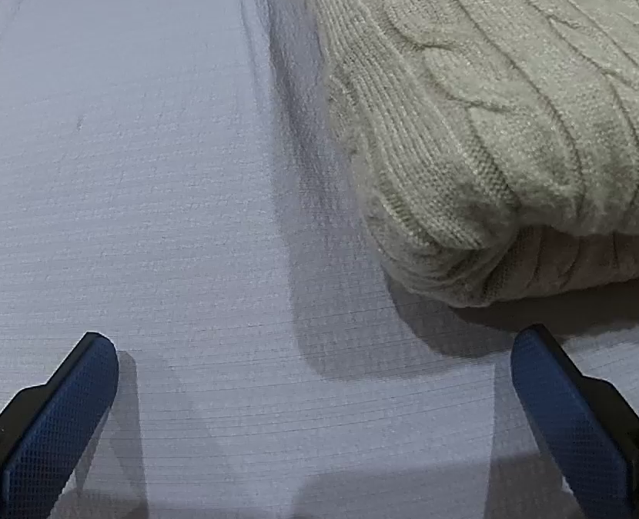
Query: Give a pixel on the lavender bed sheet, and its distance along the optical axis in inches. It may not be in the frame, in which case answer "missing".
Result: (48,177), 5 in
